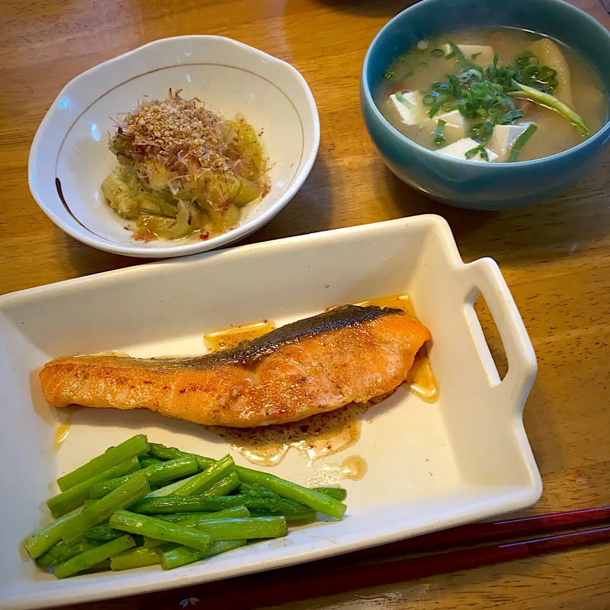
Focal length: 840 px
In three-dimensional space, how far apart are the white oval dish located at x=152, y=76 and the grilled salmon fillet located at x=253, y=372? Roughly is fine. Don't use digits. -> seventeen centimetres
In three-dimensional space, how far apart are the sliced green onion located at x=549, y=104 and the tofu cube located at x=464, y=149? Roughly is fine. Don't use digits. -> five centimetres
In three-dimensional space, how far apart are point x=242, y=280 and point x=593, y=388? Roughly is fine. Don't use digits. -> sixteen centimetres
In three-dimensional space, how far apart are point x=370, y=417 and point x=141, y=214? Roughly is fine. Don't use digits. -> fifteen centimetres
